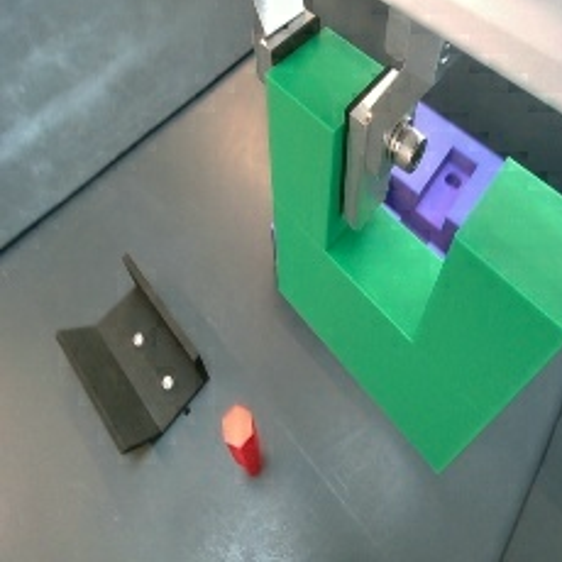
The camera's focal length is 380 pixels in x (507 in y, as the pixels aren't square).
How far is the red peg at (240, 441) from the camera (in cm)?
28.5
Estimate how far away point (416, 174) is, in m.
0.43
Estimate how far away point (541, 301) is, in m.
0.09
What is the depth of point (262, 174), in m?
0.50
